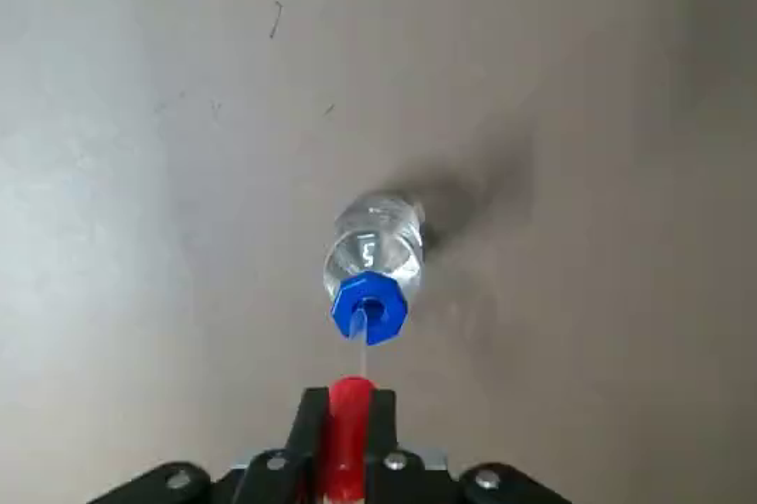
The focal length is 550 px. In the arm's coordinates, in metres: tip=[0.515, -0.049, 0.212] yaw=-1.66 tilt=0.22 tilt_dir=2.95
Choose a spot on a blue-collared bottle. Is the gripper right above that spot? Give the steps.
Blue-collared bottle: at (373, 253)
Going straight down, the gripper lands at: (373, 231)
Offset right in the image: about 0.001 m
Offset up in the image: about -0.006 m
Image right, in the arm's axes = (cos(yaw), sin(yaw)) = (cos(-1.66), sin(-1.66)) = (-0.089, -0.996)
Image up, in the arm's axes = (-sin(yaw), cos(yaw)) = (0.996, -0.089)
Move = offset right * image right + offset up * image up = 0.001 * (-0.089, -0.996) + (-0.006) * (0.996, -0.089) = (-0.006, 0.000) m
Goal = tip + move = (0.515, -0.049) + (-0.006, 0.000) = (0.509, -0.049) m
Length of the move = sqrt((-0.006)^2 + 0.000^2) = 0.006 m
Lined up (within 0.02 m)? 0.006 < 0.02, so yes
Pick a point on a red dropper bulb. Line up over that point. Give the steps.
Red dropper bulb: at (346, 442)
Going straight down, the gripper lands at: (373, 231)
Offset right in the image: about 0.001 m
Offset up in the image: about 0.009 m, ignoring height (the point only appears below the landing spot because of the viewpoint)
Image right, in the arm's axes = (cos(yaw), sin(yaw)) = (cos(-1.66), sin(-1.66)) = (-0.089, -0.996)
Image up, in the arm's axes = (-sin(yaw), cos(yaw)) = (0.996, -0.089)
Move = offset right * image right + offset up * image up = 0.001 * (-0.089, -0.996) + 0.009 * (0.996, -0.089) = (0.009, -0.002) m
Goal = tip + move = (0.515, -0.049) + (0.009, -0.002) = (0.524, -0.051) m
Length of the move = sqrt(0.009^2 + (-0.002)^2) = 0.009 m
Lined up before moving (within 0.02 m)? 0.009 < 0.02, so yes
